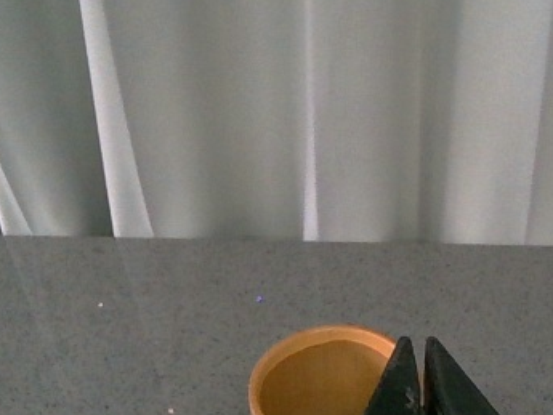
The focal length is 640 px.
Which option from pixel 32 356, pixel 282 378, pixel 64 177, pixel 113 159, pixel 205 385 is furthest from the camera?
pixel 64 177

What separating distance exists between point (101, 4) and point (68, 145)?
17.5 centimetres

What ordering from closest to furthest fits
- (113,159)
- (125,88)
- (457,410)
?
(457,410) → (125,88) → (113,159)

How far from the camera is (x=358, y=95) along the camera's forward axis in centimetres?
57.1

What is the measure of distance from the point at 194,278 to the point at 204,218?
0.08 meters

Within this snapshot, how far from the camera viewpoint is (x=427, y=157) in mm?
623

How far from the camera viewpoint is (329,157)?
60.6 centimetres

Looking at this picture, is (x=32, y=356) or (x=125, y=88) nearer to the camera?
(x=32, y=356)

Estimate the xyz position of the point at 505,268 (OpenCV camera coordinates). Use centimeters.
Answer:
(22.0, 5.9, 59.3)

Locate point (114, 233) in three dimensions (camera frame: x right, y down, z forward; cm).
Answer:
(-16.9, 2.7, 69.8)

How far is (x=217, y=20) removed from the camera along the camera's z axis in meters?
0.58

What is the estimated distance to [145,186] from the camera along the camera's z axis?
2.146ft

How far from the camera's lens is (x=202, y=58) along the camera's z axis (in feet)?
1.95

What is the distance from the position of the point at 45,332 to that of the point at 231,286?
0.533ft

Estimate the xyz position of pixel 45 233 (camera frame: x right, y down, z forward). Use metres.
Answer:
(-0.244, 0.028, 0.711)

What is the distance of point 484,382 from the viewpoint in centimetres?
46.8

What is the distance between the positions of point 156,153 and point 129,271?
11.8 centimetres

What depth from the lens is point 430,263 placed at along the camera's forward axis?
611mm

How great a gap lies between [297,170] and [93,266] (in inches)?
8.74

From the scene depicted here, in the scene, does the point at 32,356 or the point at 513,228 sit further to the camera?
the point at 513,228

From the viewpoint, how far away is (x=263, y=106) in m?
0.63

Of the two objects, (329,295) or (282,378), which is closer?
(282,378)

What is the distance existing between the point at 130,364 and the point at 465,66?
38.0 cm
